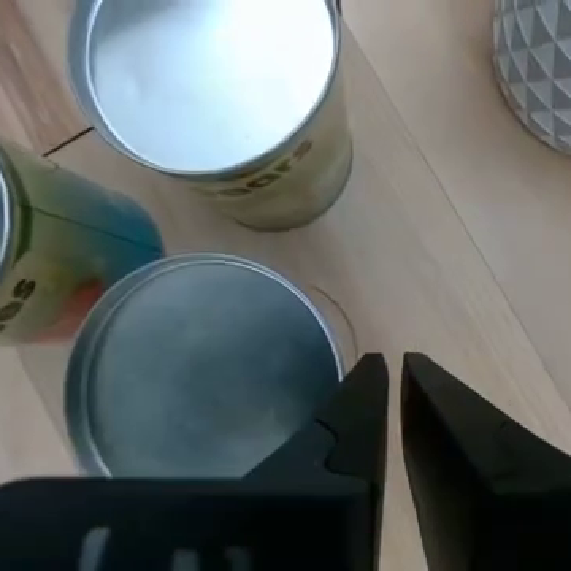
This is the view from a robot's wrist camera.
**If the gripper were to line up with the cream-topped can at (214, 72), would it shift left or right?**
left

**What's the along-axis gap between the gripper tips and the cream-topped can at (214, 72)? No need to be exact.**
around 5 cm

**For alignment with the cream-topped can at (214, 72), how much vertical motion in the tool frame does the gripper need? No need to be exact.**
up 6 cm

